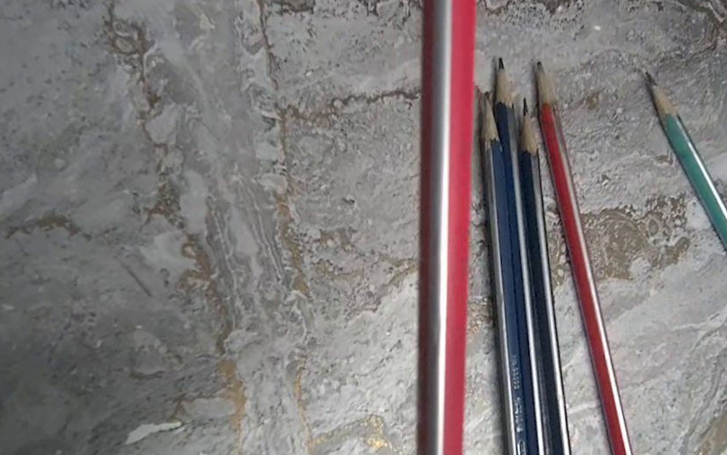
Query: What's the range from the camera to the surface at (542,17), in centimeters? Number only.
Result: 22.5
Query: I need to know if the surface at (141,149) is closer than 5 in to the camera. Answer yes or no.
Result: No.
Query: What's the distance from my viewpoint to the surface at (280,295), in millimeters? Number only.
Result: 188
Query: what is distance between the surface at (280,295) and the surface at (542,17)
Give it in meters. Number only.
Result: 0.137
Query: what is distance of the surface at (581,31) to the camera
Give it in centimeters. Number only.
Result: 22.8
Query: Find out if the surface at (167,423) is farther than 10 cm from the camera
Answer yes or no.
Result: Yes.
